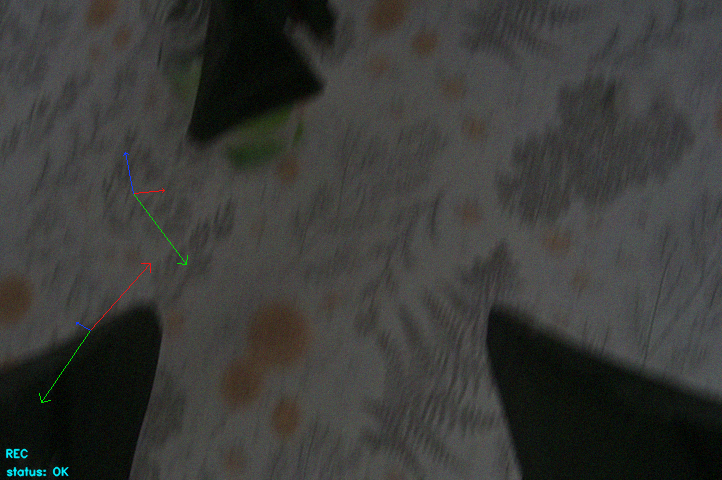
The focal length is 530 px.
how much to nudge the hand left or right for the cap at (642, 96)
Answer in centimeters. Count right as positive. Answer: +21.4
